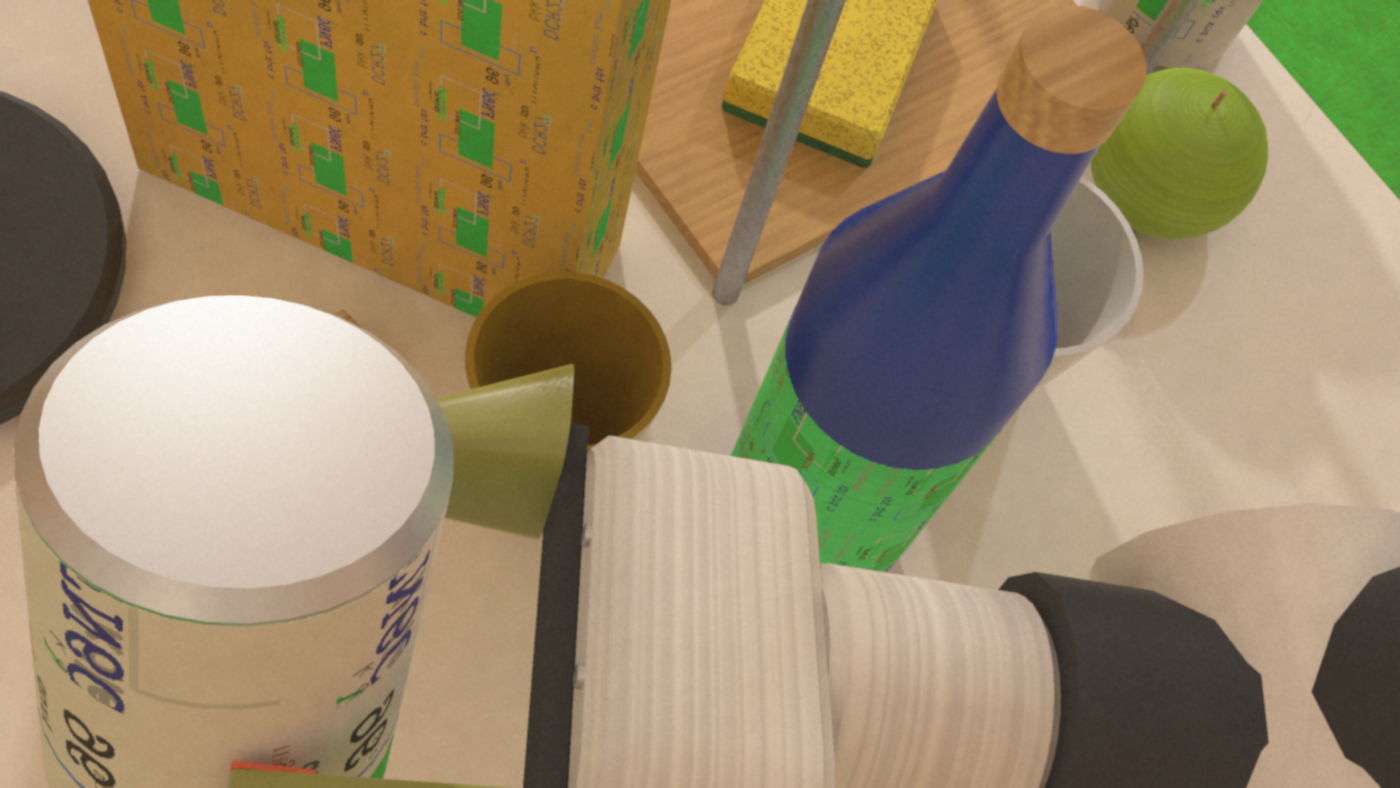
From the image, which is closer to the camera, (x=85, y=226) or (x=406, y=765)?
(x=406, y=765)

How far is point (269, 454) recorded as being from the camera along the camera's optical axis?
261 mm

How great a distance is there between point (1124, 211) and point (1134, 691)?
0.41m

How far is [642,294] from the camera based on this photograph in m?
0.65

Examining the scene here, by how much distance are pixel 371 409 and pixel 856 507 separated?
0.25m

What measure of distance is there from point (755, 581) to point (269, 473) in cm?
10.2

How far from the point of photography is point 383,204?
0.58m

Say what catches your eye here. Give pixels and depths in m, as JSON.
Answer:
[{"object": "bottle", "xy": [940, 301], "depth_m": 0.405}]

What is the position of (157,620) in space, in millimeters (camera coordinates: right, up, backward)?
(-87, -36, -241)

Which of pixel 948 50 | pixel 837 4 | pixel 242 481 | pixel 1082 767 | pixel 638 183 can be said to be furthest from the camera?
pixel 948 50

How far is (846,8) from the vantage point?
69.2 centimetres

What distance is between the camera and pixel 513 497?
338 millimetres

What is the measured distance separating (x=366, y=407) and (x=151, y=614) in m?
0.05

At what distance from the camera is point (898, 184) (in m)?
0.68

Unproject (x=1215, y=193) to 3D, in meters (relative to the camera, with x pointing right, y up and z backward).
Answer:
(0.224, 0.087, -0.653)

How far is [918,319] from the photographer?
41.1 cm

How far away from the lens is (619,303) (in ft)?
1.75

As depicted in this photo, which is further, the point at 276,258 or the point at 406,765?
the point at 276,258
